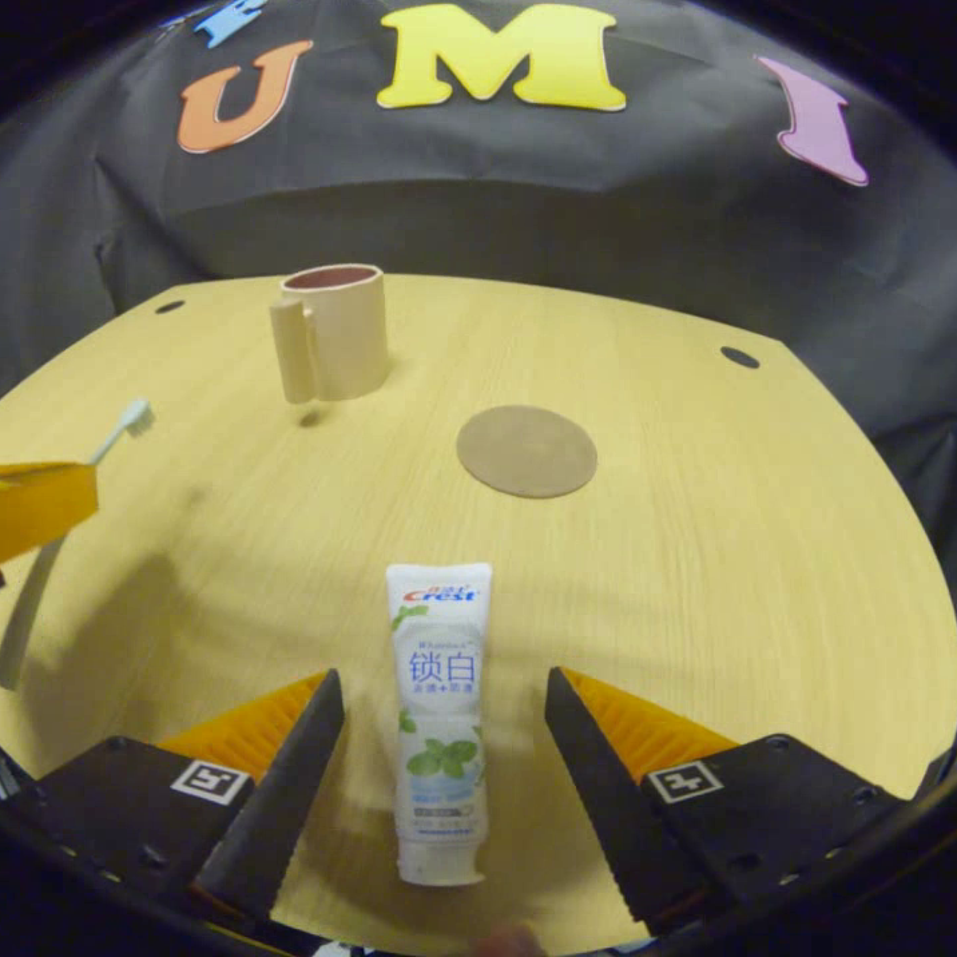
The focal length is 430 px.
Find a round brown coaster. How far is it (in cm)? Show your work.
Position in the image: (528, 451)
Edges: (458, 434), (596, 468)
Size in the image = √((596 − 458)² + (468 − 434)²) = 142 px
True size ≈ 9.3 cm
Depth = focal length × true size / size in the image = 430 × 9.3 / 142 = 28.2 cm
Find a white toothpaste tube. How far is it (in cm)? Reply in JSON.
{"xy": [439, 594], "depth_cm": 17.4}
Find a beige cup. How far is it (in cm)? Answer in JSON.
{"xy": [325, 313], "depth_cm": 25.2}
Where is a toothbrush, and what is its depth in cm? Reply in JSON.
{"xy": [135, 420], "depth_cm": 17.2}
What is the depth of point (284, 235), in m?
0.542
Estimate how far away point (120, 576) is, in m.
0.186
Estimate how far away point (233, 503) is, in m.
0.231
